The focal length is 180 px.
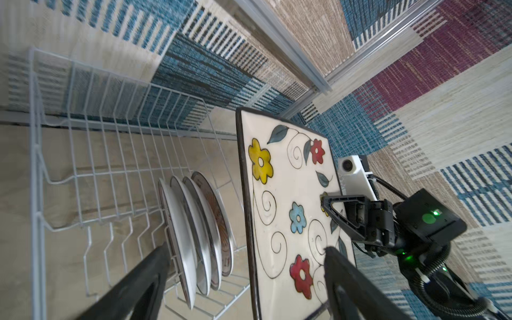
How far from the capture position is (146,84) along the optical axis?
0.404 meters

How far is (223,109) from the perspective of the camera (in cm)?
61.0

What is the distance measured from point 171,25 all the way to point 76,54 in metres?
0.164

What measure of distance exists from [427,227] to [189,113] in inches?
22.80

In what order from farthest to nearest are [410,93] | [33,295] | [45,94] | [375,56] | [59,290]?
1. [375,56]
2. [410,93]
3. [45,94]
4. [59,290]
5. [33,295]

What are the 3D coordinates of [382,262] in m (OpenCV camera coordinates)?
(0.467, 0.343, 0.607)

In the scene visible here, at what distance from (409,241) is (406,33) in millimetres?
608

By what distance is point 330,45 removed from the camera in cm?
54.3

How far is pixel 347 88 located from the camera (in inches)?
26.36

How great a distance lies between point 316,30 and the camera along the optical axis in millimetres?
471

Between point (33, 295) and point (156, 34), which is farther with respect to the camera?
point (156, 34)

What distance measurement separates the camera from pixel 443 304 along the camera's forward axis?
0.885 ft

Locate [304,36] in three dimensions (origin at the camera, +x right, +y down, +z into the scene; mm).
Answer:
(156, -292, 471)

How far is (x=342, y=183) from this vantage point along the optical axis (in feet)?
1.126

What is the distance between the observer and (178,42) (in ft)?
1.172

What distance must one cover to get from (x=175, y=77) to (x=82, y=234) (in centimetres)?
33.9

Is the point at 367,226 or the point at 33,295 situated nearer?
the point at 33,295
